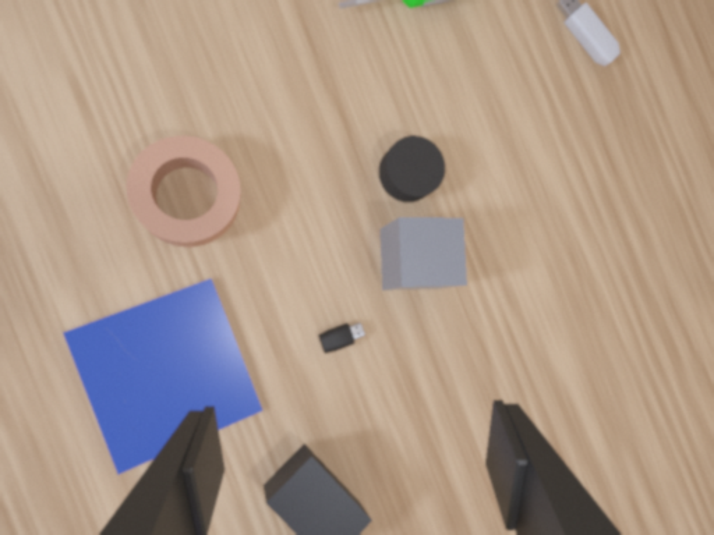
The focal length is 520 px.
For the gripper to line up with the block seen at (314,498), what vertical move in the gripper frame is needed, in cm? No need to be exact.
down: 13 cm
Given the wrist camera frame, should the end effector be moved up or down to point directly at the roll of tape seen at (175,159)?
up
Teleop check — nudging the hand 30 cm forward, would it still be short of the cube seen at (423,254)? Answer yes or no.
no
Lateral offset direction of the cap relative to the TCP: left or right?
right
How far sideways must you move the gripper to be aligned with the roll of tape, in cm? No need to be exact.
left: 9 cm
